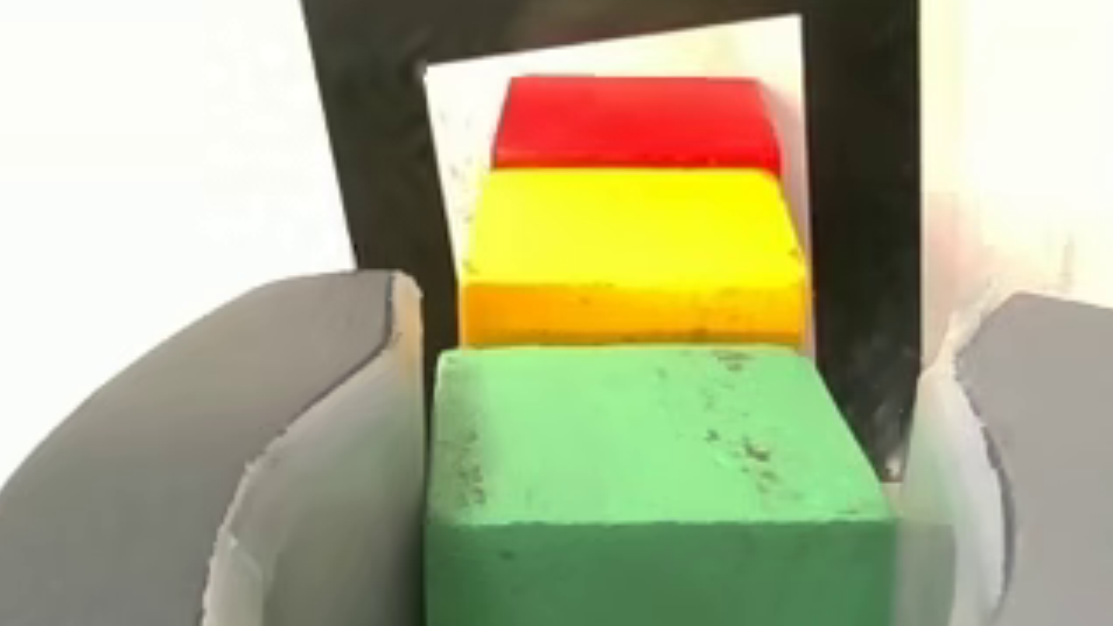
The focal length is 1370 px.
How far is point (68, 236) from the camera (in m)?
0.252
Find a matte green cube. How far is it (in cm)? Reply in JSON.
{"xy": [649, 533], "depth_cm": 11.1}
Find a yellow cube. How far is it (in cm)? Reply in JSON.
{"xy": [579, 253], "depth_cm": 16.1}
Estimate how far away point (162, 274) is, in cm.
25.3
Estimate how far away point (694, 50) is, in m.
0.221
